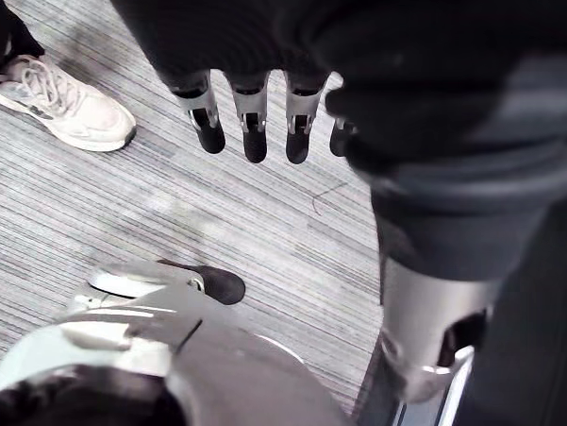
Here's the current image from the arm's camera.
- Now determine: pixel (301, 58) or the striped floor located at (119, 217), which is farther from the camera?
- the striped floor located at (119, 217)
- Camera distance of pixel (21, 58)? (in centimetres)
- about 43.2 cm
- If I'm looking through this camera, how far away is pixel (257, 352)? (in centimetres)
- about 16.1 cm
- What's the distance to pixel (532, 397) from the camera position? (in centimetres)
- about 51.2 cm
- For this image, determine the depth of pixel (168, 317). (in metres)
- about 0.199 m
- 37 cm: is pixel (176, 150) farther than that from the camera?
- yes
